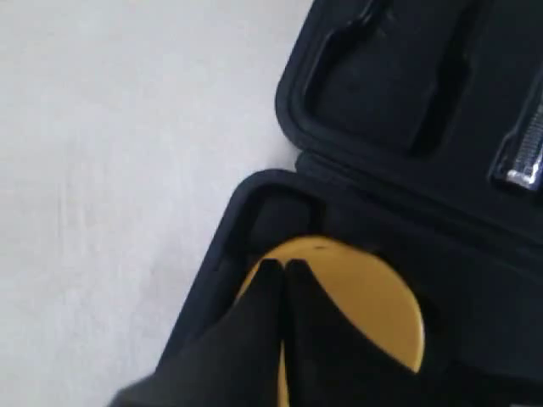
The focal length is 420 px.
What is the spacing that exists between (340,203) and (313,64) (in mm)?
43

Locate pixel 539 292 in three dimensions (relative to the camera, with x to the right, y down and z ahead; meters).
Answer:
(0.075, 0.030, 0.119)

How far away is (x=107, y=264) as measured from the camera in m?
0.150

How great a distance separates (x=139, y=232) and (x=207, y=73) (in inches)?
2.43

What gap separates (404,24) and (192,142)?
0.260 feet

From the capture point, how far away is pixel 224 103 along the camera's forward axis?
148 millimetres

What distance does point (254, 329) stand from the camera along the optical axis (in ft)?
0.259

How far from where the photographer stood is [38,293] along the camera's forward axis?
0.152 metres

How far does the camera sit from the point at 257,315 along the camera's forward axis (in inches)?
3.32

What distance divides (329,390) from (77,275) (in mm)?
121

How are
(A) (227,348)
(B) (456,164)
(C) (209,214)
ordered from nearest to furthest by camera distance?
1. (A) (227,348)
2. (B) (456,164)
3. (C) (209,214)

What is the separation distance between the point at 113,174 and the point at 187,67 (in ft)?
0.153

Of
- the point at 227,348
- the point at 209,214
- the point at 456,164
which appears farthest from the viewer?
the point at 209,214

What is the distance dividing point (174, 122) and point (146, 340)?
77mm

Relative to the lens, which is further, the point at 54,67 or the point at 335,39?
the point at 54,67

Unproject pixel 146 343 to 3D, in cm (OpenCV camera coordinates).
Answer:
(-4.3, 5.5, 14.7)

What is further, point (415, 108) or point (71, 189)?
point (71, 189)

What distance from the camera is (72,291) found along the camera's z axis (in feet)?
0.493

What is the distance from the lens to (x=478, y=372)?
0.394 ft

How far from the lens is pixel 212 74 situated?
0.149 meters

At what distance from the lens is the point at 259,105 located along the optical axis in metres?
0.147

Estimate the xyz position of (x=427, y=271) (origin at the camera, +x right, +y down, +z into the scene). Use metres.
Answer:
(0.045, 0.024, 0.121)
